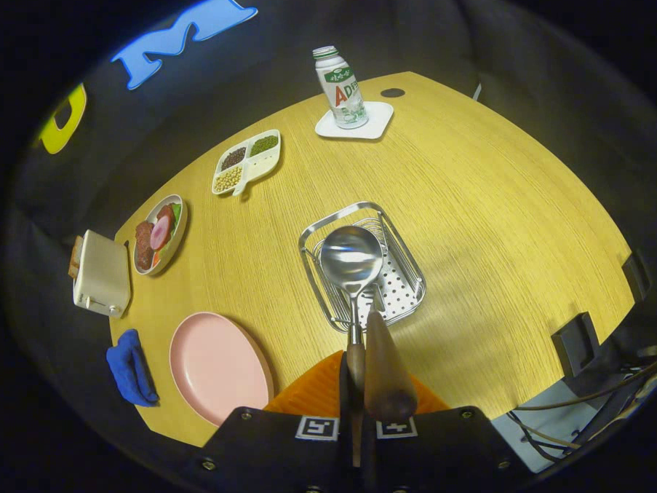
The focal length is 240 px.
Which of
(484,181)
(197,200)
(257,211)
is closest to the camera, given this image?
(484,181)

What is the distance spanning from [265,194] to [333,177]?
0.374 ft

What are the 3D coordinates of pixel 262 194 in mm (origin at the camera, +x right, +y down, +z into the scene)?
(-110, -97, 374)

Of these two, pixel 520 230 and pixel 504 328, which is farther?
pixel 520 230

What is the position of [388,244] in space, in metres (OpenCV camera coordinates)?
(0.066, -0.003, 0.259)

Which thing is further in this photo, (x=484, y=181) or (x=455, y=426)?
(x=484, y=181)

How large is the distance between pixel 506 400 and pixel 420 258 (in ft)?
0.731

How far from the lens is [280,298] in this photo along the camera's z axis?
0.288 meters

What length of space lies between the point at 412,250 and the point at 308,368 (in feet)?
0.646

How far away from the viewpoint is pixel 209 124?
44.6 cm

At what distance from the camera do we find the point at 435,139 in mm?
322

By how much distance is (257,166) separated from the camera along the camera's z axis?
392mm

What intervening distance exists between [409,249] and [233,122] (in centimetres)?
52.9

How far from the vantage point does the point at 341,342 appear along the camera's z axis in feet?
0.795

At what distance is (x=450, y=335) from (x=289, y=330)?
18.3 centimetres

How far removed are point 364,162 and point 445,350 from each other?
0.311 metres

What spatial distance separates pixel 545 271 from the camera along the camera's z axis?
19.4cm

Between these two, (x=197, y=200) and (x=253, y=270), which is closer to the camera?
(x=253, y=270)

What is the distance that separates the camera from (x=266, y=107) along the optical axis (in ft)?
1.554

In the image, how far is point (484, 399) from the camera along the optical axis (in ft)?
0.529

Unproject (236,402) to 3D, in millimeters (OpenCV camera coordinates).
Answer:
(-134, 236, 239)

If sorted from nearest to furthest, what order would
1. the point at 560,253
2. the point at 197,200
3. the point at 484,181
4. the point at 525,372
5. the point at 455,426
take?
the point at 455,426
the point at 525,372
the point at 560,253
the point at 484,181
the point at 197,200

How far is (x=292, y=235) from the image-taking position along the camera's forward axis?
1.051 ft
